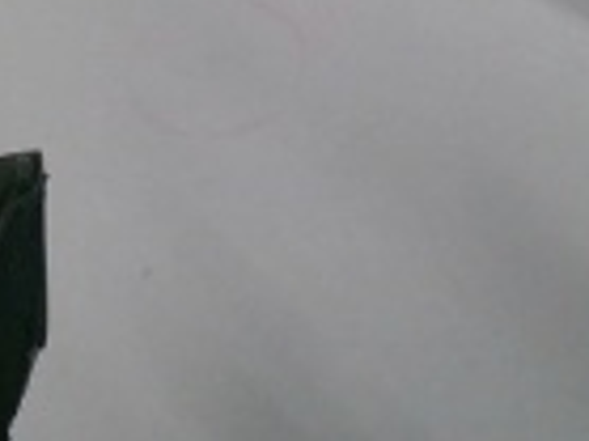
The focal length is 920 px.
1. Would you say the spot at pixel (447, 371) sits under 0.07 m away from the camera? (Y/N)
N.
2. I want to know how far the spot at pixel (27, 48) is from the spot at pixel (447, 371).
0.119 m.
3. Depth check: which is nearer the camera, the spot at pixel (298, 434) or the spot at pixel (27, 48)?
The spot at pixel (298, 434).
4. How long would a straight line from the spot at pixel (298, 434) to the spot at pixel (578, 328) be?
0.051 m.
5. Measure the spot at pixel (328, 265) to the spot at pixel (586, 413), straight line.
0.050 m.
6. From the camera, how far is the spot at pixel (586, 413)?
0.154 m.
7. If I'm looking through this camera, how far away is the spot at pixel (578, 328)?
0.161 m.
8. Checking: how far is the spot at pixel (506, 14) from my camera right now?
0.199 m.
